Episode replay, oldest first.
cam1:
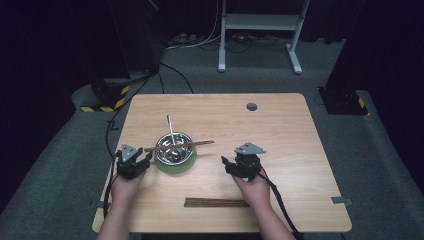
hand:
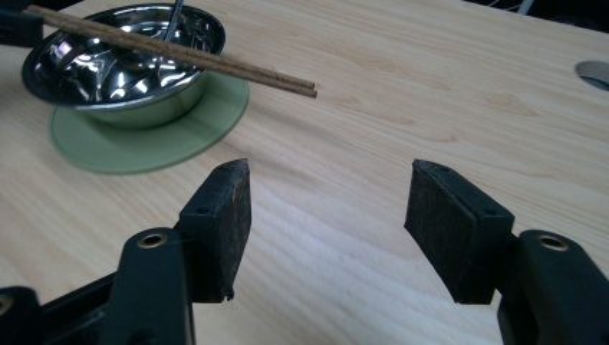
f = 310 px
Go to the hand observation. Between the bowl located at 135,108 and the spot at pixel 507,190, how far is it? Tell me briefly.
About 0.249 m apart.
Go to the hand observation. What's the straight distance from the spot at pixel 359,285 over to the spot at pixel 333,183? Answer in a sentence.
My estimate is 0.068 m.
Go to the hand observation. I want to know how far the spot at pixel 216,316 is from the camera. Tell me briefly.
About 0.158 m.
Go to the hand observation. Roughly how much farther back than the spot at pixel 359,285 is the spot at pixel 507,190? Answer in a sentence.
It's 0.036 m deeper.
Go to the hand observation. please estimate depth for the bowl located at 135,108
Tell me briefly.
0.203 m.
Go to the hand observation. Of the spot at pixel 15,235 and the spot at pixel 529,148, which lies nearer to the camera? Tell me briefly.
Closer: the spot at pixel 15,235
